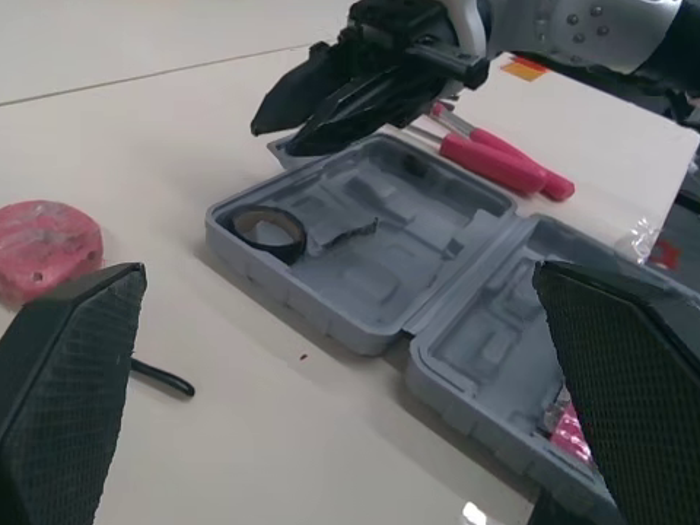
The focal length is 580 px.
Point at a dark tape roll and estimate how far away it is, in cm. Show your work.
Location: (247, 218)
Edges: (232, 212), (305, 246)
Apparent size = sqrt((305 - 232)**2 + (246 - 212)**2) = 81 px
Real size ~ 4.5 cm
Depth = focal length * real size / apparent size = 580 * 4.5 / 81 = 32.2 cm
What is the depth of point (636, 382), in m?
0.074
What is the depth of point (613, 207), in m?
0.468
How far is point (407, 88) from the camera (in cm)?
26.5
